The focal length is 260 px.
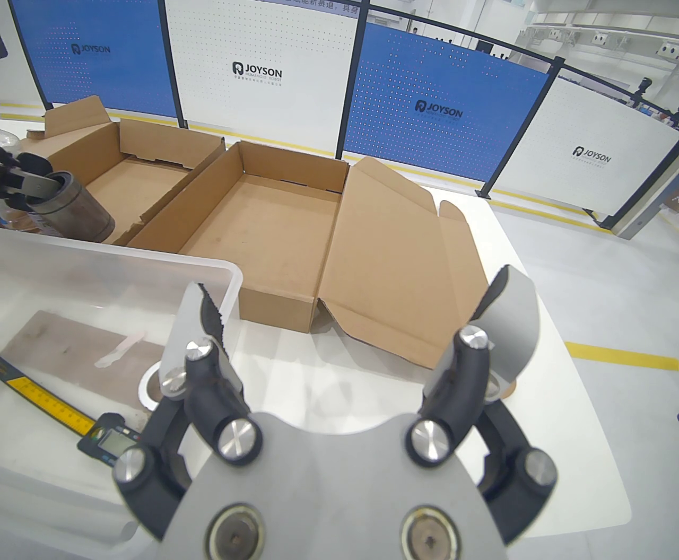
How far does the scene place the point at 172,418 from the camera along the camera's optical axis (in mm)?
71

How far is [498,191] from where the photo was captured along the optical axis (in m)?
2.406

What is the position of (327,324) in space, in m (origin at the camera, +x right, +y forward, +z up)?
(-0.014, 0.313, -0.067)

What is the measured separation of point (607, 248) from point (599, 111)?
112.6 cm

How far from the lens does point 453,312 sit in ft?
1.130

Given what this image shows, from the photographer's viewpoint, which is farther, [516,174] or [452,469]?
[516,174]

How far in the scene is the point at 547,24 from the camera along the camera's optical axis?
2106mm

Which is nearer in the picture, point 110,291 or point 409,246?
point 110,291

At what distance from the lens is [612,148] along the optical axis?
6.417 feet

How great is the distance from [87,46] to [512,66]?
11.212 feet

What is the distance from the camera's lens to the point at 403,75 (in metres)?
1.872

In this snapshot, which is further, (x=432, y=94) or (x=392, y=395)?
(x=432, y=94)

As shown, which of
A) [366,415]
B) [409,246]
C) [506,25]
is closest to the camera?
[366,415]

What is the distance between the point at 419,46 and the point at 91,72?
2.805 metres

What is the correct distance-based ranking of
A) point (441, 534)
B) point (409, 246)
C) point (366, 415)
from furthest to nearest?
1. point (409, 246)
2. point (366, 415)
3. point (441, 534)

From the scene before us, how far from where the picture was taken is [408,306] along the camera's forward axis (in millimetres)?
310

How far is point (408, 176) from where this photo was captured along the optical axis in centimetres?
234.7

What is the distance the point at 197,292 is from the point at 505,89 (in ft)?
8.441

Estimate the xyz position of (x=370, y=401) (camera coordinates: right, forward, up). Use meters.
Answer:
(0.033, 0.262, -0.137)

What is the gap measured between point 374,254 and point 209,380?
0.281 meters

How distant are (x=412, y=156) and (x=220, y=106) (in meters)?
1.773

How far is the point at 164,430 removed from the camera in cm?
6.9

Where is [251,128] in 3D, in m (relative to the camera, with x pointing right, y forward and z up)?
(-0.805, 2.291, 1.307)
